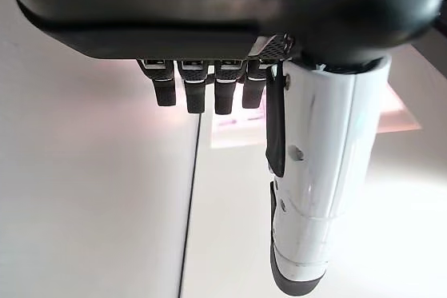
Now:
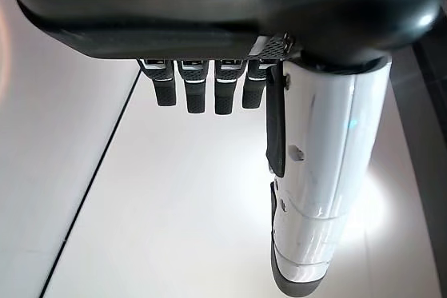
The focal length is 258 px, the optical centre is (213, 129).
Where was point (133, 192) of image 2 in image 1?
[228, 293]
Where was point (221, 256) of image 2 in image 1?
out of view
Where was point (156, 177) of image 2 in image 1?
[247, 270]
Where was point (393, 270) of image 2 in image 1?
out of view
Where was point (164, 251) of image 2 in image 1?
out of view
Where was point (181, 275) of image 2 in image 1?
out of view
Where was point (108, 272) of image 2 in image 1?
out of view
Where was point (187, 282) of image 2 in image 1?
out of view
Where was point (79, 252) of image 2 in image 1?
out of view
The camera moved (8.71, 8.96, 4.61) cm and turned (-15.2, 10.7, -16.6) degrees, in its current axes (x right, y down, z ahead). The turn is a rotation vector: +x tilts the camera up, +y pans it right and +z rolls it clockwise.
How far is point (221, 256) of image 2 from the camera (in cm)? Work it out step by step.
Same point in image 1: out of view, so can't triangulate
Depth by eye ≈ 157.3 cm
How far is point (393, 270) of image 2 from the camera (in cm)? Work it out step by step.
Same point in image 1: out of view, so can't triangulate
Depth by eye ≈ 158.2 cm
